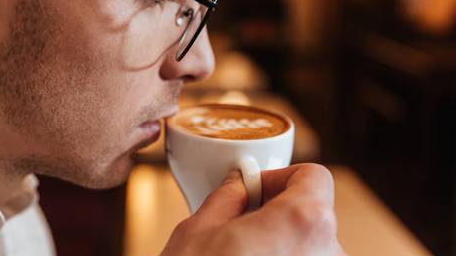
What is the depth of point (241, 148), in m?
0.453
